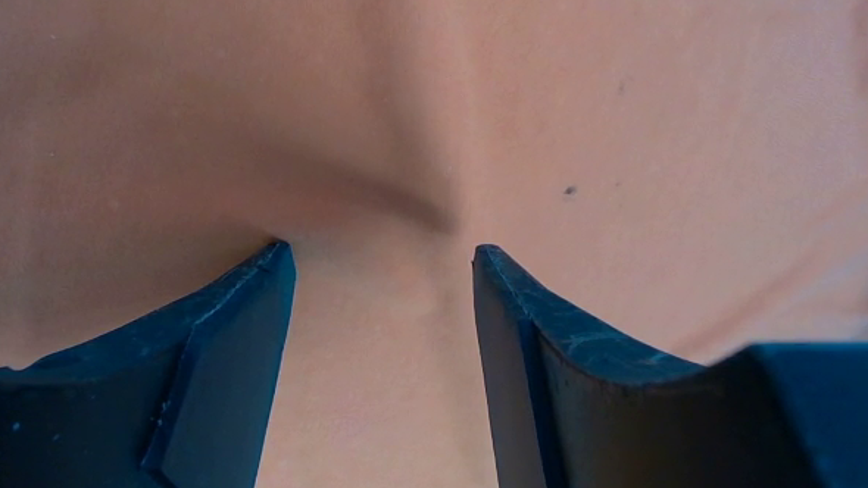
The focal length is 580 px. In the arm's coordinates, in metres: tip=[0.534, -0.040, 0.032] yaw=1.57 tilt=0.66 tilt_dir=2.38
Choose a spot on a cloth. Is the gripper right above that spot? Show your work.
Cloth: at (386, 53)
Where the gripper would land: (357, 235)
Gap right in the image: about 0.008 m
Gap up in the image: about 0.049 m
Image right, in the arm's axes = (cos(yaw), sin(yaw)) = (cos(1.57), sin(1.57)) = (0.001, 1.000)
Image up, in the arm's axes = (-sin(yaw), cos(yaw)) = (-1.000, 0.001)
Move = gap right * image right + gap up * image up = 0.008 * (0.001, 1.000) + 0.049 * (-1.000, 0.001) = (-0.049, 0.008) m
Target = tip + move = (0.534, -0.040) + (-0.049, 0.008) = (0.485, -0.032) m
Length of the move = sqrt((-0.049)^2 + 0.008^2) = 0.050 m
Lined up (within 0.02 m)? 0.050 >= 0.02, so no
